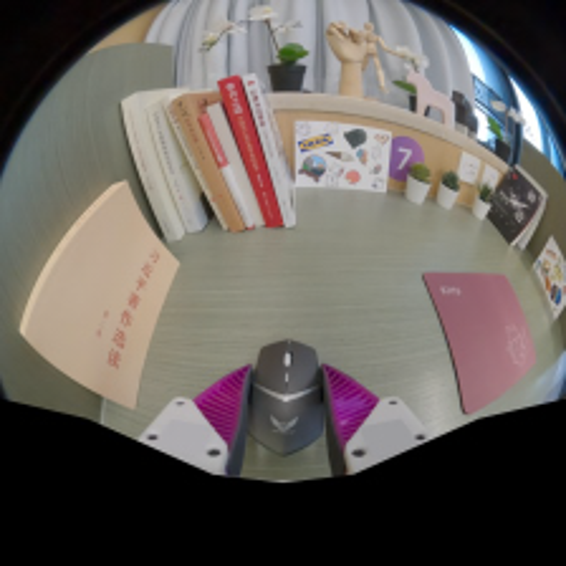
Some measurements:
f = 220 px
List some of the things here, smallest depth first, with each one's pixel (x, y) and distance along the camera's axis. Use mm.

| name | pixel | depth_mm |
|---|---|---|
| brown book | [185, 112] | 192 |
| white book | [218, 120] | 215 |
| white book | [271, 140] | 244 |
| red book | [253, 147] | 249 |
| white book | [155, 193] | 270 |
| white book | [185, 190] | 293 |
| small potted plant | [448, 190] | 383 |
| small potted plant | [418, 180] | 384 |
| white sticker sheet | [329, 155] | 400 |

